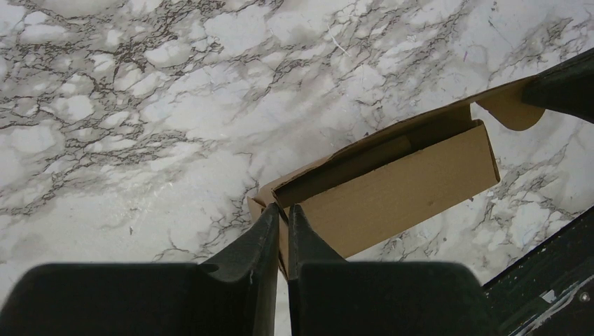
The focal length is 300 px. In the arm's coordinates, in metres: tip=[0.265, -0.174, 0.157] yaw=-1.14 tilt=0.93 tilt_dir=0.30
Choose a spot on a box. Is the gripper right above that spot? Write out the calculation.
Box: at (415, 168)
Going straight down, the gripper lands at: (264, 198)
Gap right in the picture ≈ 0.095 m
Gap up in the picture ≈ 0.025 m
Picture right, in the arm's axes = (cos(yaw), sin(yaw)) = (cos(-1.14), sin(-1.14)) = (0.418, -0.909)
Picture up, in the arm's axes = (-sin(yaw), cos(yaw)) = (0.909, 0.418)
Move = gap right × picture right + gap up × picture up = 0.095 × (0.418, -0.909) + 0.025 × (0.909, 0.418) = (0.062, -0.076) m
Target = tip + move = (0.265, -0.174) + (0.062, -0.076) = (0.327, -0.250) m
Distance to move = √(0.062² + (-0.076)²) = 0.098 m
Lined up (within 0.02 m)? 0.098 ≥ 0.02, so no
